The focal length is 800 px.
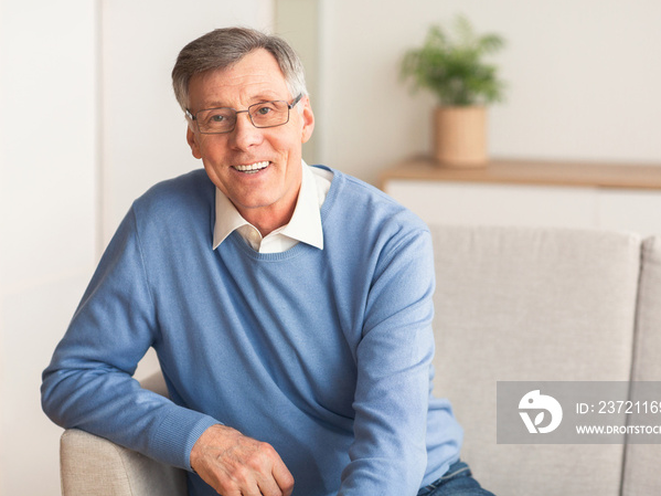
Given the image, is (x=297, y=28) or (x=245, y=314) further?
(x=297, y=28)

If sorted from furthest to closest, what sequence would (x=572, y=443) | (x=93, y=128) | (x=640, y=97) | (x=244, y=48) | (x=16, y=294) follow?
(x=640, y=97) → (x=93, y=128) → (x=16, y=294) → (x=572, y=443) → (x=244, y=48)

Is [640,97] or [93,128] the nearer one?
[93,128]

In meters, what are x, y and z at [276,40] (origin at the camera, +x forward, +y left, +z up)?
(1.38, 0.09, 0.36)

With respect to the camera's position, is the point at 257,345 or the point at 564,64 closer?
the point at 257,345

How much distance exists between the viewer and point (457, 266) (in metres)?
1.74

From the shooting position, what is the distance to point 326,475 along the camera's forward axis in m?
1.42

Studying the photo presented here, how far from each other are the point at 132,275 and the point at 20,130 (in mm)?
1045

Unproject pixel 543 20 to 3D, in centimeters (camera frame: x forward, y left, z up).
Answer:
(366, -97, 103)

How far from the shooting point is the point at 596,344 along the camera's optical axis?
1.67m

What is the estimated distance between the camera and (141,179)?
302cm

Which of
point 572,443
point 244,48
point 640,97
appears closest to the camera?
point 244,48

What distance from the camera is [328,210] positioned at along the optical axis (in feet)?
4.66

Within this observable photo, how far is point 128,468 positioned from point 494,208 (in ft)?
7.11

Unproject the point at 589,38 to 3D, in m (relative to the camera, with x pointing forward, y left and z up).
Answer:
(3.64, -1.17, 0.95)

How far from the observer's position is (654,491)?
163 centimetres

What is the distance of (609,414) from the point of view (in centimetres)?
166

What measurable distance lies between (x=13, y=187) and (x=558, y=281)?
4.84 feet

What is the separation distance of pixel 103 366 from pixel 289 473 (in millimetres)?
388

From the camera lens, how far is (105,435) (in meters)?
1.33

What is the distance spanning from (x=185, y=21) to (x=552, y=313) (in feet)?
6.28

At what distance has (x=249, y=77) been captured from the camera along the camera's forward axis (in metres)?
1.33

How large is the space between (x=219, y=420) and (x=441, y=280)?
581 millimetres
